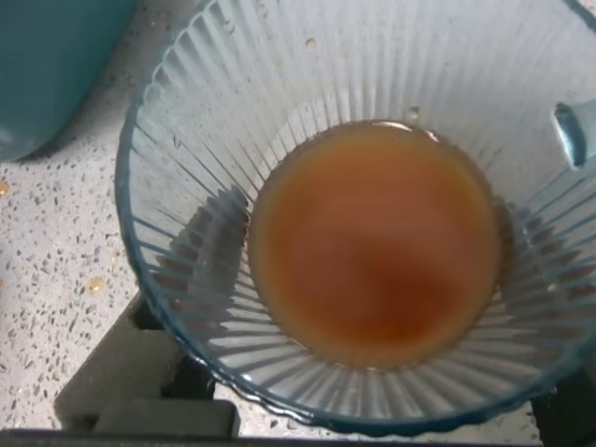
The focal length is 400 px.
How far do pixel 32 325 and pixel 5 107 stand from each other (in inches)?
3.77

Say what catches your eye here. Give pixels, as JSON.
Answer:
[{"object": "cup", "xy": [432, 75]}, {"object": "liquid", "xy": [370, 242]}]

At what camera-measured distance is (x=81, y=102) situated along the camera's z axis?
21.4 centimetres

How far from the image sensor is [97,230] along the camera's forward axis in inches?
7.85

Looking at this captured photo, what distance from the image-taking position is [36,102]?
18.2 cm

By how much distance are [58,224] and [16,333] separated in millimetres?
53

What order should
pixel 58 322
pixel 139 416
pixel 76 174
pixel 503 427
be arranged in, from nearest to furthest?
pixel 139 416
pixel 503 427
pixel 58 322
pixel 76 174

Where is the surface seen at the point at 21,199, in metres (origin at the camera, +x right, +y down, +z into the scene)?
(-0.139, -0.012, 0.214)

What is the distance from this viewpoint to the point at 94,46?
0.648 ft

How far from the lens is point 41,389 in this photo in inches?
7.16

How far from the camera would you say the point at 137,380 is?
0.240 ft

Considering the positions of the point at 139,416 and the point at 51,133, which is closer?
the point at 139,416

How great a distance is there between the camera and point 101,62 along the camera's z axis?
20.9 cm

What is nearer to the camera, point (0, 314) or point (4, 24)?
point (4, 24)

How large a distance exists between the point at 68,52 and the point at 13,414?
0.519 ft

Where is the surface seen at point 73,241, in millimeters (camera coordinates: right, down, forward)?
(-106, 9, 200)

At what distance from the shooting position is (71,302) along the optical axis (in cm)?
19.1

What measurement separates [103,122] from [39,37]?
0.06m
